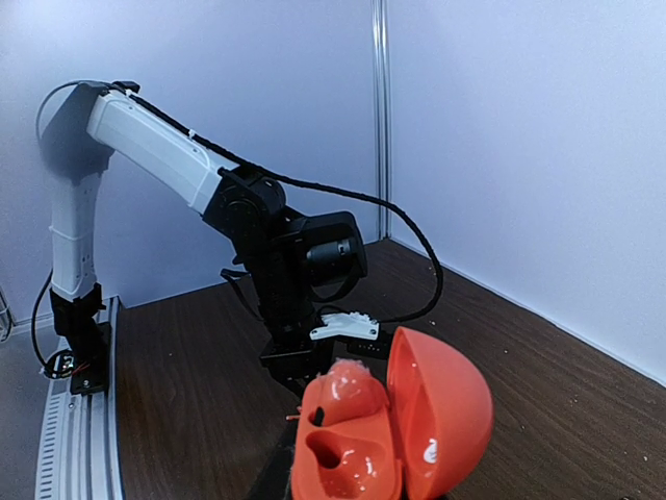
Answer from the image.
- Checking: how far is point x=121, y=319 from my camera right now (millimetres)? Just the number.
= 614
- Checking: how far is point x=224, y=127 from my camera right now (millimetres)? Just the number.
= 706
- Checking: how far is point x=130, y=316 from my camera right now (millimetres)? Just the number.
= 625
